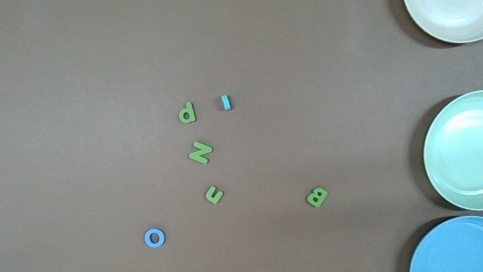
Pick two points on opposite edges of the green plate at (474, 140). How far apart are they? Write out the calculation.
Actual span ≈ 19.5 cm
Opposite edges: (473, 92), (473, 209)
Span in the image = 209 − 92 = 117 px
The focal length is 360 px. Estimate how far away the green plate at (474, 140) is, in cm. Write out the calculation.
Distance from the camera = focal length × actual span / span in the image = 360 × 19.5 / 117 = 60.0 cm
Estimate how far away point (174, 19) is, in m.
0.593
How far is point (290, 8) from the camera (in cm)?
59.5
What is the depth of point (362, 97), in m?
0.610
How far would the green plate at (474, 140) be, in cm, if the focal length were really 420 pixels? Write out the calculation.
Distance from the camera = focal length × actual span / span in the image = 420 × 19.5 / 117 = 70.0 cm
